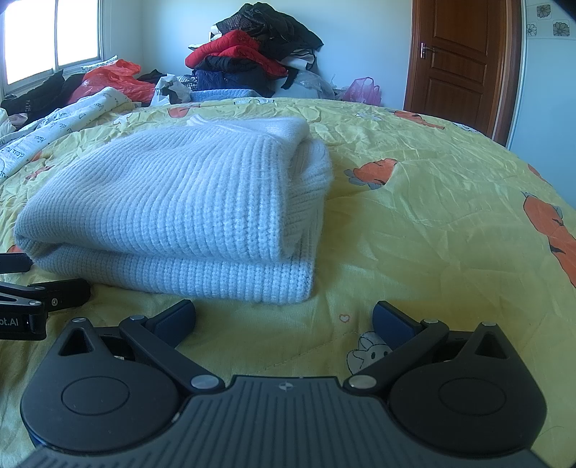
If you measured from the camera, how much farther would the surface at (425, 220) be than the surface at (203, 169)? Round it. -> 0.08 metres
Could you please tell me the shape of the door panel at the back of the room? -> Tall and rectangular
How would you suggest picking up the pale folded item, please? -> Grip it gently, keeping the folds together
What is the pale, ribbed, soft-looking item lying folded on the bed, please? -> A folded knitted fabric item
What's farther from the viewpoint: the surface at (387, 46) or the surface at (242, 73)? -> The surface at (387, 46)
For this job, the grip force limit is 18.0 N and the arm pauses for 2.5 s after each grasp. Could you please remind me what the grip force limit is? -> 18.0 N
